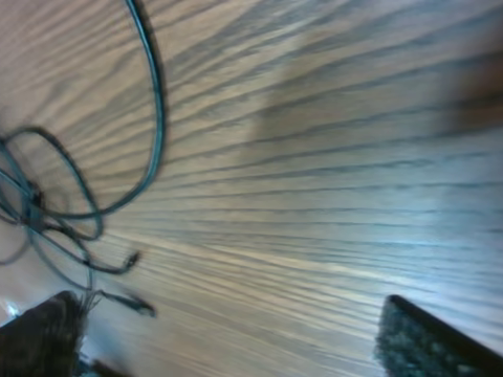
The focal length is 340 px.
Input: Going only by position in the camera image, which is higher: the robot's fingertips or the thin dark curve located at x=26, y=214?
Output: In the camera image, the thin dark curve located at x=26, y=214 appears higher than the robot's fingertips.
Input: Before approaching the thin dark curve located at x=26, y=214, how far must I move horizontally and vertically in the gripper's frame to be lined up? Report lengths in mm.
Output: Go 235 millimeters left and 112 millimeters down.
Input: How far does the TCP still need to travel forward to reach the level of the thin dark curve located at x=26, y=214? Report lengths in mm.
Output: About 255 millimeters along the axis.
